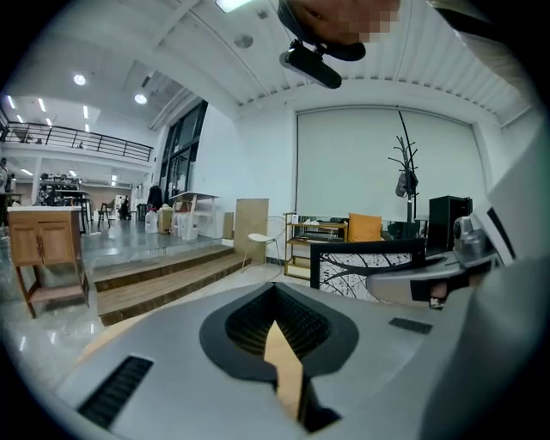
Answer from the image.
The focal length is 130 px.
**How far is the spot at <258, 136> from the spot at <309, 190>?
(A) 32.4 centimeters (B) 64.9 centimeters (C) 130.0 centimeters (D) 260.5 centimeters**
(C) 130.0 centimeters

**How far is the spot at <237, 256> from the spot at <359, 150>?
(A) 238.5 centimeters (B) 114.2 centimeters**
(A) 238.5 centimeters

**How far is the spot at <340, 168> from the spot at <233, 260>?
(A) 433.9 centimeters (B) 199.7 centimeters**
(B) 199.7 centimeters

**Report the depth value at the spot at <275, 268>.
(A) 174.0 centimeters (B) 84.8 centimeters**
(A) 174.0 centimeters

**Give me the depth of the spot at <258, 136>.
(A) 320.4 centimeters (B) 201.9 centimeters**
(B) 201.9 centimeters

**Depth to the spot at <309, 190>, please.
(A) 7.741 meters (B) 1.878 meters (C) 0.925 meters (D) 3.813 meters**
(B) 1.878 meters

